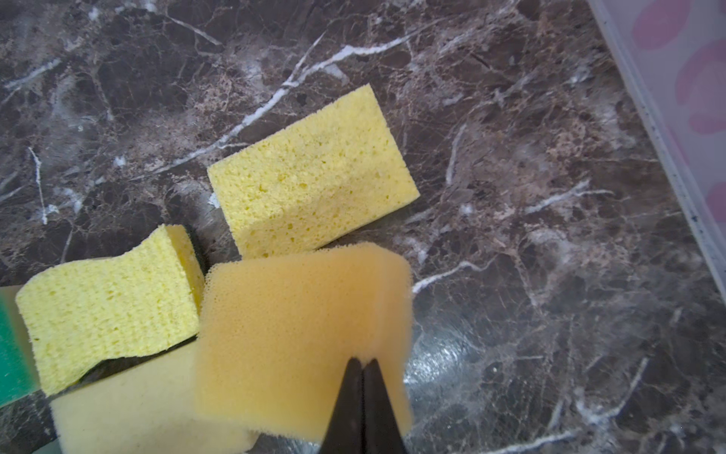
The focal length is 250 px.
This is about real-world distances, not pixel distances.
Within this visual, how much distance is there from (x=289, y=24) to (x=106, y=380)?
256mm

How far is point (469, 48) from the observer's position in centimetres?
18.2

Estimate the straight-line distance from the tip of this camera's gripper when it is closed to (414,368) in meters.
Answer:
0.097

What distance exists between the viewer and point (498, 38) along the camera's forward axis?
7.14 inches

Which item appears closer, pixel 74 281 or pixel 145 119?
pixel 74 281

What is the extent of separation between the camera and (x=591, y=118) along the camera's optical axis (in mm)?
178

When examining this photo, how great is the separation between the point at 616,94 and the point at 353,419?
0.252 metres

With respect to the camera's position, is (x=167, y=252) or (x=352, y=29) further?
(x=352, y=29)

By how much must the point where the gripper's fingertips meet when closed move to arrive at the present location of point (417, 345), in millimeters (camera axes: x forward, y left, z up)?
(81, -39, -25)

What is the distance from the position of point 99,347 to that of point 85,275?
43 millimetres

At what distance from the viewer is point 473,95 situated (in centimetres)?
18.1

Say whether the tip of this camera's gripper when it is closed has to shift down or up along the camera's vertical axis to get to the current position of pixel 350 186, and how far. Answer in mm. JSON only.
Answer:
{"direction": "up", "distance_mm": 76}

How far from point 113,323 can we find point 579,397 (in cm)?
30.8

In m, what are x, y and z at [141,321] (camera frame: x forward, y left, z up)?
(0.158, 0.136, -0.054)

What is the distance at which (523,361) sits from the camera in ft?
0.569

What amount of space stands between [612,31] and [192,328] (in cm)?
34.1

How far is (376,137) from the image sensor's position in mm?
168

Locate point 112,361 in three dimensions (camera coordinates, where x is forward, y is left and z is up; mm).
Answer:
(177, 173, -87)

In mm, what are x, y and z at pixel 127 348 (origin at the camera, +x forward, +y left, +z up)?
(157, 144, -70)

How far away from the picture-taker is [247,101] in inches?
7.37

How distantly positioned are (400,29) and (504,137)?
0.104m

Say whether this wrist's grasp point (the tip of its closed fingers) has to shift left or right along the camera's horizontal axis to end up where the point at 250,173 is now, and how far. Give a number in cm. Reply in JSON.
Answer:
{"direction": "left", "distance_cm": 7.4}

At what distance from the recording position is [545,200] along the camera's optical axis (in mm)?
177

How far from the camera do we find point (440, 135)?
0.181m
